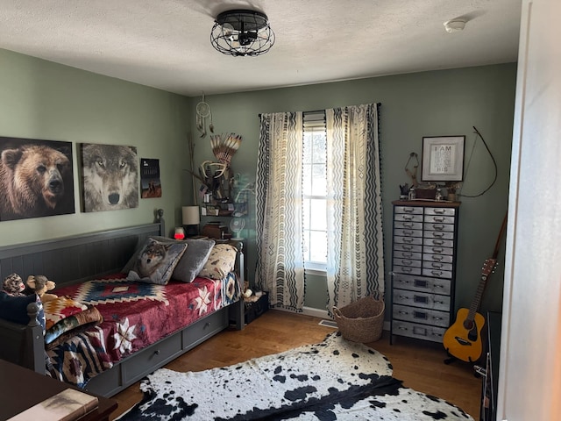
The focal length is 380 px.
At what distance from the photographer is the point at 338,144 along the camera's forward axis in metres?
3.83

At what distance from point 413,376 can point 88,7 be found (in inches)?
131

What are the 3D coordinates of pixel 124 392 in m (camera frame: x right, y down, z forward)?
(-1.12, 1.31, 2.71)

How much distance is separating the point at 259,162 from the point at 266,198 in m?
0.41

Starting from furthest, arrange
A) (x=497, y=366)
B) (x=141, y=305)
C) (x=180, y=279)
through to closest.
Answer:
1. (x=180, y=279)
2. (x=141, y=305)
3. (x=497, y=366)

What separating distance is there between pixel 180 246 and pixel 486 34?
2970 mm

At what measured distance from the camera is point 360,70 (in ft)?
11.4

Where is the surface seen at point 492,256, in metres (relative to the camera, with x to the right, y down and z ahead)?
(1.84, 0.40, 3.28)

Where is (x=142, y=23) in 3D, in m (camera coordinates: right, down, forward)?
(-0.85, -1.16, 2.34)

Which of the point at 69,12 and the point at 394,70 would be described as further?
the point at 394,70

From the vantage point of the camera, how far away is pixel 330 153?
3.89 m

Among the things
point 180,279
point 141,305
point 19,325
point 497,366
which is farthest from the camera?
point 180,279

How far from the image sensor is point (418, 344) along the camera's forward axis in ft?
11.4

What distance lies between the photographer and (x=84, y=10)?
2154 mm

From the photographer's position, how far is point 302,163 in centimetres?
410

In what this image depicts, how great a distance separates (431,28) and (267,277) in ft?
9.62

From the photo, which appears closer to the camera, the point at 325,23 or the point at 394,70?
the point at 325,23

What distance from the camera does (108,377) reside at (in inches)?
102

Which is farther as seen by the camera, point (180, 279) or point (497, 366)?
point (180, 279)

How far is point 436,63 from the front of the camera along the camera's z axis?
3.24 m

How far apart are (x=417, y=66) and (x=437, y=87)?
298 millimetres

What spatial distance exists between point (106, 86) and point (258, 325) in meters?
2.81

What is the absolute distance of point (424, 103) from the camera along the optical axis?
3.51 metres
